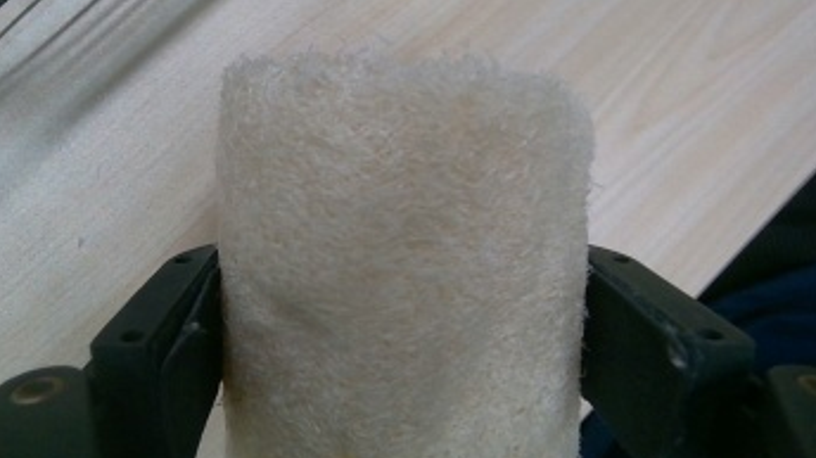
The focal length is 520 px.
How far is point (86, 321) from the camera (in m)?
0.134
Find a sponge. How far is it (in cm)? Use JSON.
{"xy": [402, 293], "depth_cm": 7.0}
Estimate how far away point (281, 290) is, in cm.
7.4
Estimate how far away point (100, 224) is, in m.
0.130
